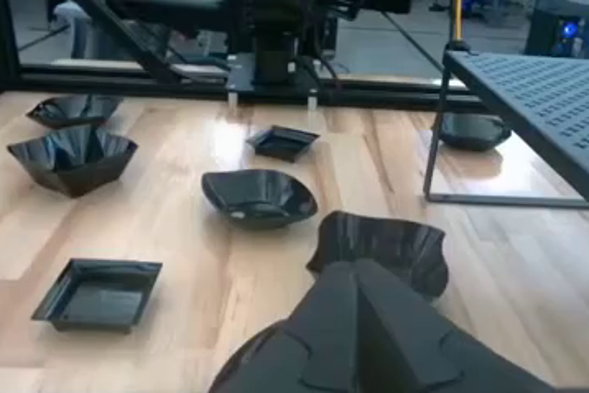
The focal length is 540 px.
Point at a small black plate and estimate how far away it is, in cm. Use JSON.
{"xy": [97, 296], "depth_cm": 33.8}
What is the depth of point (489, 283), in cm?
39.2
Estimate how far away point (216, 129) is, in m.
0.638
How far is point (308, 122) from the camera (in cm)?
67.7
